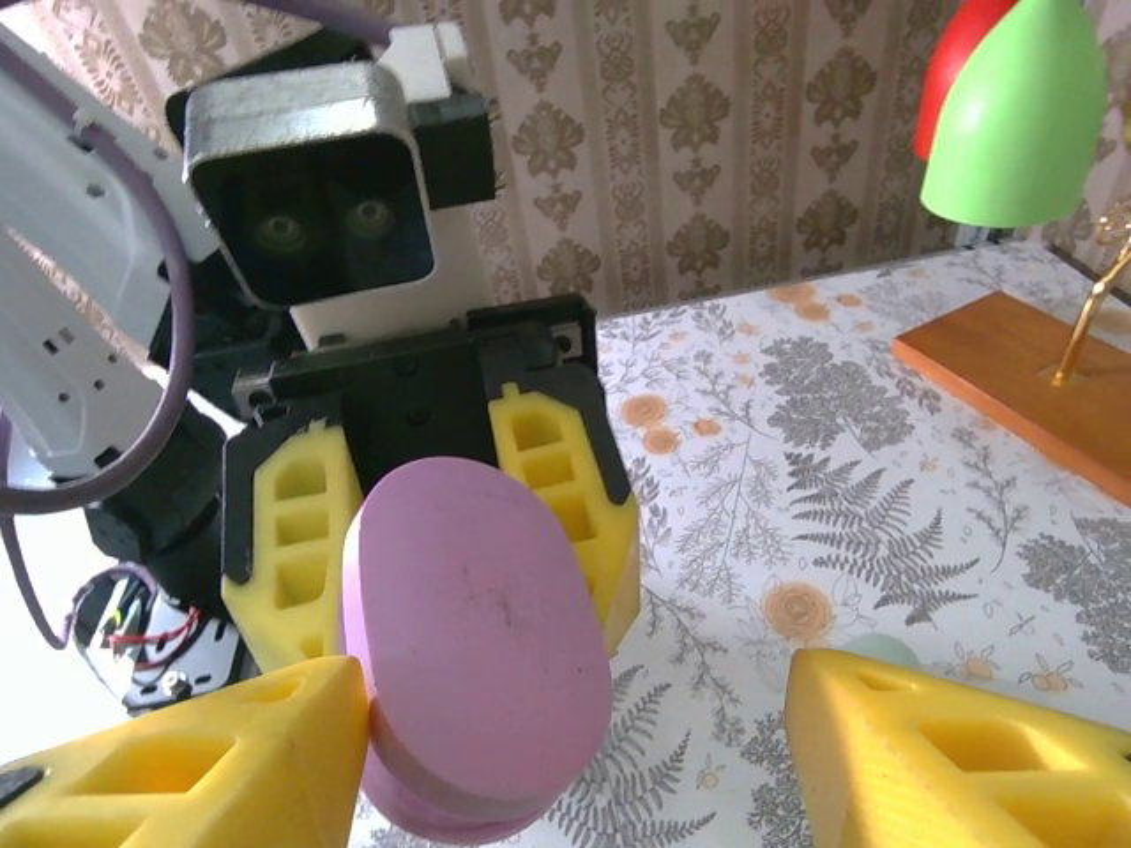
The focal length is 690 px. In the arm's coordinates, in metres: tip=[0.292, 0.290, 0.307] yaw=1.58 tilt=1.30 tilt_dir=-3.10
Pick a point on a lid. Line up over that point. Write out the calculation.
Lid: pixel (479, 638)
Spot straight below the gripper: (589, 733)
Offset right in the picture ~ -0.015 m
Offset up in the picture ~ 0.010 m
Picture right, in the arm's axes = (cos(yaw), sin(yaw)) = (cos(1.58), sin(1.58)) = (-0.009, 1.000)
Picture up, in the arm's axes = (-sin(yaw), cos(yaw)) = (-1.000, -0.009)
Move = offset right * picture right + offset up * picture up = -0.015 * (-0.009, 1.000) + 0.010 * (-1.000, -0.009) = (-0.010, -0.015) m
Target = tip + move = (0.292, 0.290) + (-0.010, -0.015) = (0.282, 0.275) m
Distance to move = sqrt((-0.010)**2 + (-0.015)**2) = 0.018 m
Lined up to begin with (within 0.02 m)? 0.018 < 0.02, so yes
